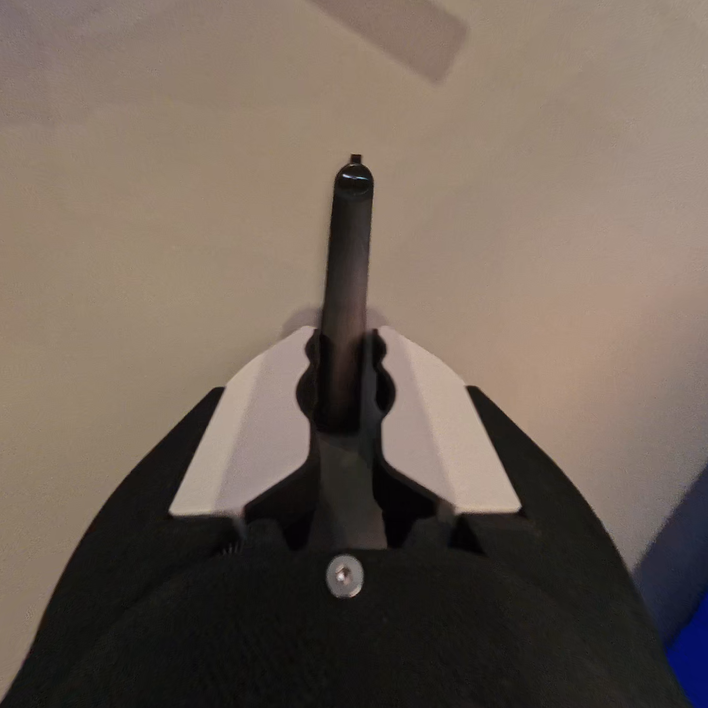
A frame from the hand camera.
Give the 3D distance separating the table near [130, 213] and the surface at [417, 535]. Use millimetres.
About 185 millimetres.
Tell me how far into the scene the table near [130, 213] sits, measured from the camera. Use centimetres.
It's about 15.6 centimetres away.
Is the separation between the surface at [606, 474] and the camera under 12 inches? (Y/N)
Y
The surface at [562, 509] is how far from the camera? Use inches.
I'd say 2.5 inches.
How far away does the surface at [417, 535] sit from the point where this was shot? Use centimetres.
Around 5.9 centimetres.
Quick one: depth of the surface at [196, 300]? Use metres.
It's about 0.150 metres away.
